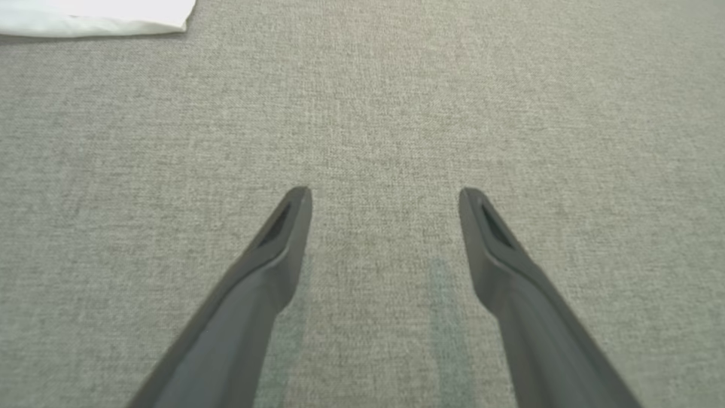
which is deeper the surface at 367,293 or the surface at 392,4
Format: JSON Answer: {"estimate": "surface at 392,4"}
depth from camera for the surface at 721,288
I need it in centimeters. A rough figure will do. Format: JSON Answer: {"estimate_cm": 14}
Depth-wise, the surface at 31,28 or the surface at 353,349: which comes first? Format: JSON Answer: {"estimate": "surface at 353,349"}
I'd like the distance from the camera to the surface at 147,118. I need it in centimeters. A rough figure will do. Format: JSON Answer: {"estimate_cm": 14}
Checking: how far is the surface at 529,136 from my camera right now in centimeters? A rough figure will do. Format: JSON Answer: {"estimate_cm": 16}
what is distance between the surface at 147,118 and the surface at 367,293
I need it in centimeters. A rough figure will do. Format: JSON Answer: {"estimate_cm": 11}
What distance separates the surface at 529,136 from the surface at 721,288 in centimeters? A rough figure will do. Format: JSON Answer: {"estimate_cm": 9}
